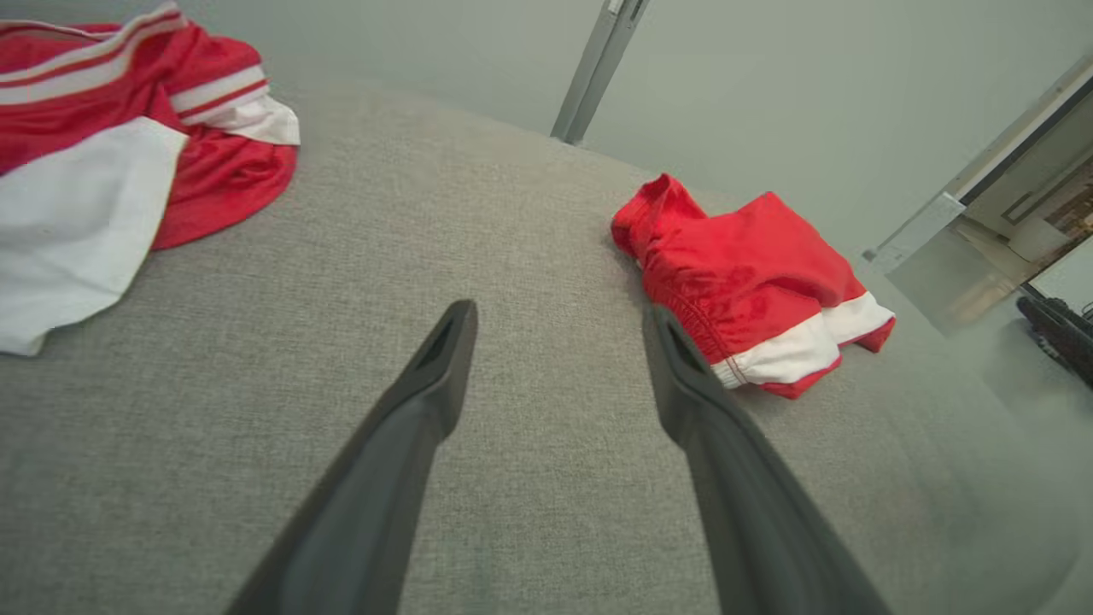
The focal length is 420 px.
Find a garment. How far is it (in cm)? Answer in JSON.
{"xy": [744, 283], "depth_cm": 24.6}
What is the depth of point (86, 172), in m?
0.158
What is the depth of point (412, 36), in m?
0.613
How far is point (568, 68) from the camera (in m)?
0.681
